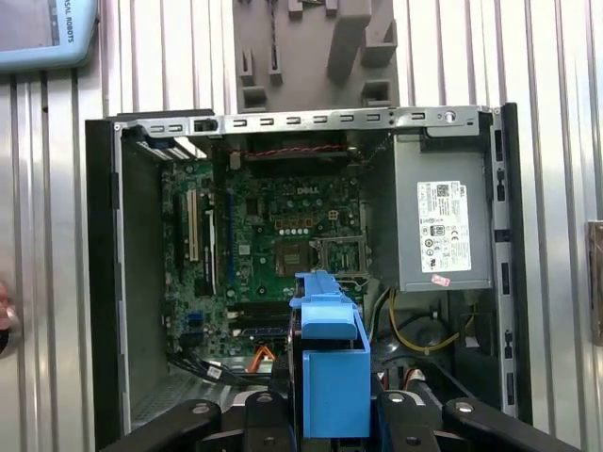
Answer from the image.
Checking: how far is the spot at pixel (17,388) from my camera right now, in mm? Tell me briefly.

The spot at pixel (17,388) lies at roughly 475 millimetres from the camera.

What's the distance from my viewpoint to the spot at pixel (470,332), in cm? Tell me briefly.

Relative to the camera, the spot at pixel (470,332) sits at a depth of 32.5 centimetres.

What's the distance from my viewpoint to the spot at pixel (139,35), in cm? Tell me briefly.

The spot at pixel (139,35) appears at a camera distance of 48.7 centimetres.

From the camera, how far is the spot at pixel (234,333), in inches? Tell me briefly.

The range from the camera to the spot at pixel (234,333) is 17.1 inches.

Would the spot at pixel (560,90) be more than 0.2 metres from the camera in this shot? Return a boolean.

True

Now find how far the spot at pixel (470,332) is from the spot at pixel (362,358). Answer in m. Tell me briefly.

Going straight from the spot at pixel (362,358) to the spot at pixel (470,332) covers 0.252 metres.

